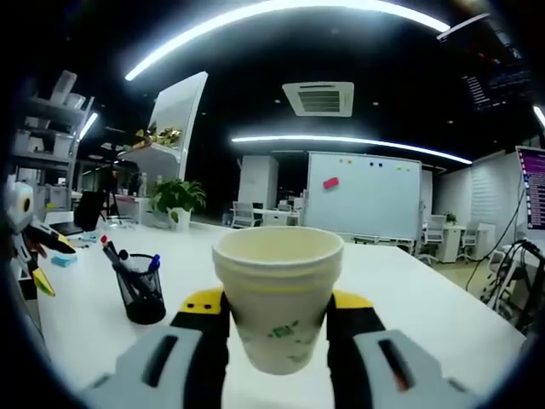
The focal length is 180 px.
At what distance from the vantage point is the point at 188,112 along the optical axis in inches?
47.16

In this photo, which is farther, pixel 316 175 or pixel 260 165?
pixel 260 165

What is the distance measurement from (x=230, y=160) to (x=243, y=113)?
8.017 feet

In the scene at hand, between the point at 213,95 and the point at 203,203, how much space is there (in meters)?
2.451

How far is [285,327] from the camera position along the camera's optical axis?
6.9cm

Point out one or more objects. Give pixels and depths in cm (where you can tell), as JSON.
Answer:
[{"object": "pen holder", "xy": [141, 291], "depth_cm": 18.3}, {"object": "paper cup", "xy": [277, 304], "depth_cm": 6.4}, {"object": "white table", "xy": [443, 310]}]

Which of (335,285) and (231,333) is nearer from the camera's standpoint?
(231,333)

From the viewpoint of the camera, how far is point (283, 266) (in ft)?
0.202

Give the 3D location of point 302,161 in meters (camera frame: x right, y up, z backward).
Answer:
(0.775, 1.473, -5.981)

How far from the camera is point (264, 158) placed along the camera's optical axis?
5809 mm

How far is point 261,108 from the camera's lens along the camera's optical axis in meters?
2.982

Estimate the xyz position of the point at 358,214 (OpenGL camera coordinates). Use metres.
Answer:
(0.550, -0.068, -1.182)

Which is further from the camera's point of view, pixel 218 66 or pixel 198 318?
pixel 218 66

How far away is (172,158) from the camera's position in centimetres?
116.8

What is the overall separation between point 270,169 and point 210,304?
5.884m

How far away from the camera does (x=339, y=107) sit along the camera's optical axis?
2.380 m

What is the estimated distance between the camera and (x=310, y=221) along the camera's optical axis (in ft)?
4.246

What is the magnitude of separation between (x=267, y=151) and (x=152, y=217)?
5.147m
